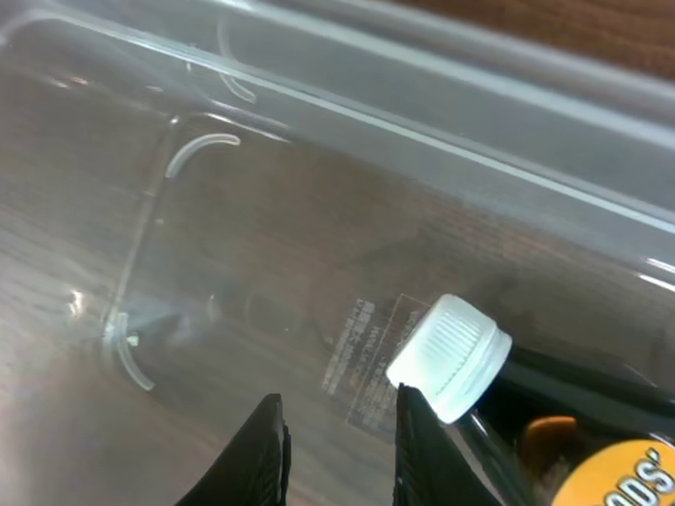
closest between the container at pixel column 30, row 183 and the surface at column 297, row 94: the surface at column 297, row 94
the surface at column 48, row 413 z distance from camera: 186 millimeters
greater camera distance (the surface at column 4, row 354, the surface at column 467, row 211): the surface at column 4, row 354
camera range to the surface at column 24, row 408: 189 millimeters
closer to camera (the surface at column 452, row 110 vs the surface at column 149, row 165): the surface at column 452, row 110
